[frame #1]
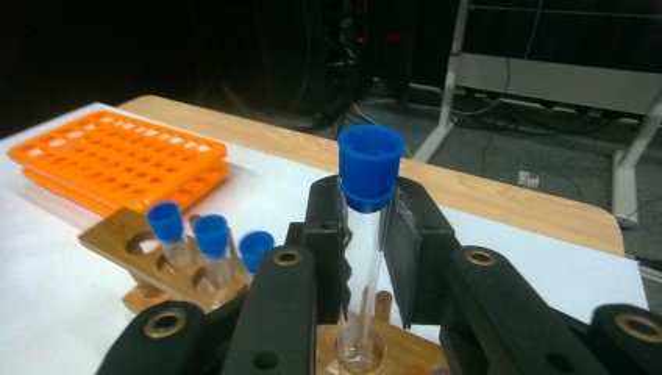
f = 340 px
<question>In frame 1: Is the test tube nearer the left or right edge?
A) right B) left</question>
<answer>B)</answer>
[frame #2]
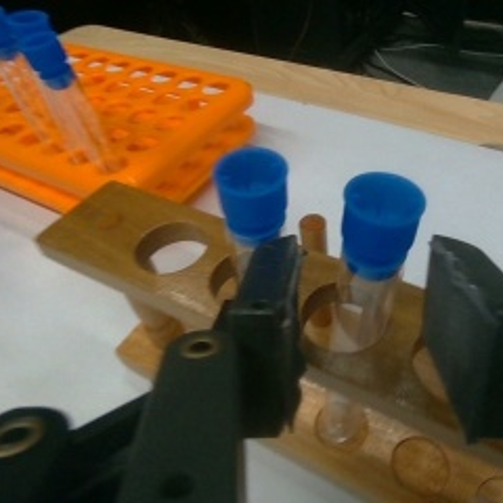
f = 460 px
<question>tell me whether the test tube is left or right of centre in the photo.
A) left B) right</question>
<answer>A)</answer>
